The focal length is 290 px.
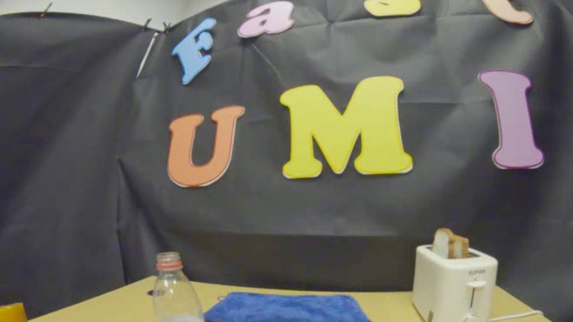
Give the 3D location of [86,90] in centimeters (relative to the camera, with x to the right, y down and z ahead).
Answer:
(-74.9, -37.6, 88.6)

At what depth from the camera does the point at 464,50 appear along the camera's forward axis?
662 millimetres

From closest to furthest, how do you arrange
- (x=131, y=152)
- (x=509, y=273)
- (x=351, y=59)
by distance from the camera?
1. (x=509, y=273)
2. (x=351, y=59)
3. (x=131, y=152)

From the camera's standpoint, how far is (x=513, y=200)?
562mm

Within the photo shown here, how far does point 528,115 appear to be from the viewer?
556mm

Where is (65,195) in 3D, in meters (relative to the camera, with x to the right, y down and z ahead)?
(-0.764, 0.062, 0.780)

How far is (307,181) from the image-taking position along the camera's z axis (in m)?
0.78

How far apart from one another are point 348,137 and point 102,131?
82.2 centimetres

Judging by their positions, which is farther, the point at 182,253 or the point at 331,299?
the point at 182,253

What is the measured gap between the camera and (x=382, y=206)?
2.259 feet

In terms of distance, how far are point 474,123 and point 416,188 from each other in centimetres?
25.5

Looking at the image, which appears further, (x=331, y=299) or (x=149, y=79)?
(x=149, y=79)

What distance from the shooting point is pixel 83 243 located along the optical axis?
2.470 feet

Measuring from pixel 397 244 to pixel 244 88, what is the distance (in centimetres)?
69.7

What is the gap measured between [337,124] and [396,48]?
0.33 metres

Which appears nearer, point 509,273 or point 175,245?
point 509,273

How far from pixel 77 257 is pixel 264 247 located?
25.83 inches

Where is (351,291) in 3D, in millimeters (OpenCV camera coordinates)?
(180, 392, 690)

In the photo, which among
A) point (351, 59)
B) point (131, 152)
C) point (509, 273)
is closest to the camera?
point (509, 273)

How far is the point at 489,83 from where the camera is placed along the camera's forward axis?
61.4cm

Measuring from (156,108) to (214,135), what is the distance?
11.29 inches

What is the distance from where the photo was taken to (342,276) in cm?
70.2

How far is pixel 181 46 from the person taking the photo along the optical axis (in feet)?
3.50
